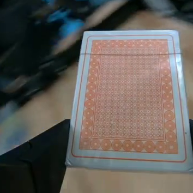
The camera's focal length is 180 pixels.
in my own camera frame should I move up or down so I'm pointing straight at the orange-backed card pack at (128, 100)
Answer in JSON.
=> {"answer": "up"}
